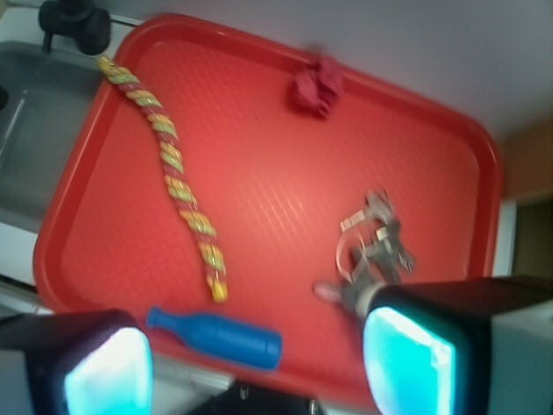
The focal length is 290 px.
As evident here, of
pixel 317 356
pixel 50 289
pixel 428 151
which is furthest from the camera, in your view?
pixel 428 151

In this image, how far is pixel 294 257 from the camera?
0.262 m

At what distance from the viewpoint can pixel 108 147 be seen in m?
0.247

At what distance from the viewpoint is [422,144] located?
0.989 ft

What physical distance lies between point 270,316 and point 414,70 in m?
0.264

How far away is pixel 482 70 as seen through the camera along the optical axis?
0.833ft

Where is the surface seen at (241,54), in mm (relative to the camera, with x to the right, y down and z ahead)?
(-34, -149, 278)

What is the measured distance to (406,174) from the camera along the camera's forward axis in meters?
0.294

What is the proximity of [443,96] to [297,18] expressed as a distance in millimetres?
164

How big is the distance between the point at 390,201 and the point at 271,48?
0.186 m

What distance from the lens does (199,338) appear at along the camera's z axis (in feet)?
0.706

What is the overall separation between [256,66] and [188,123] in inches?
3.47

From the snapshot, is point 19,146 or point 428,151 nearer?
point 19,146

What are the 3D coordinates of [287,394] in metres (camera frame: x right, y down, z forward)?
(0.009, 0.152, 0.229)

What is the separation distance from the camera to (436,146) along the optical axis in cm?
30.4

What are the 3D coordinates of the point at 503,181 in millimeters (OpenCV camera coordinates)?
(242, -28, 305)

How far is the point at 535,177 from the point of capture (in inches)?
10.63

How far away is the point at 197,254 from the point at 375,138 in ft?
0.670

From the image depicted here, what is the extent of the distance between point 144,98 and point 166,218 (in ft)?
0.352

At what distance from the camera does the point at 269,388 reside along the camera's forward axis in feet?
0.752

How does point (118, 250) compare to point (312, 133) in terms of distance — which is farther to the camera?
point (312, 133)

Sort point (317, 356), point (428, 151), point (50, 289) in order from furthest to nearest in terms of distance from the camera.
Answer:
1. point (428, 151)
2. point (317, 356)
3. point (50, 289)

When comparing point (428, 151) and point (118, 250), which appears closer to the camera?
point (118, 250)
